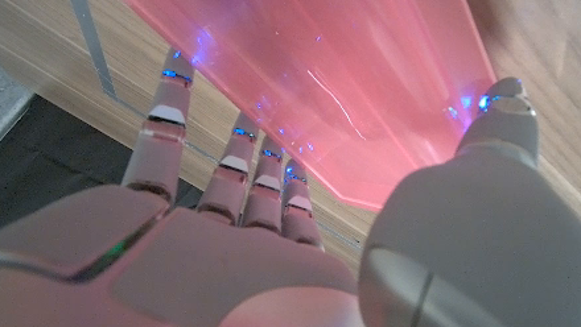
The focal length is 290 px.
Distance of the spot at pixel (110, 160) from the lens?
about 72.5 centimetres
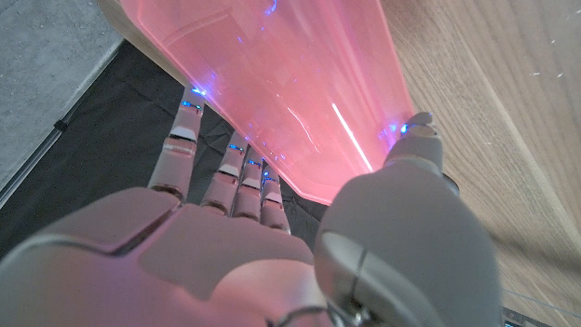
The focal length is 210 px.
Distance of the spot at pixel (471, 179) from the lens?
about 33.9 centimetres
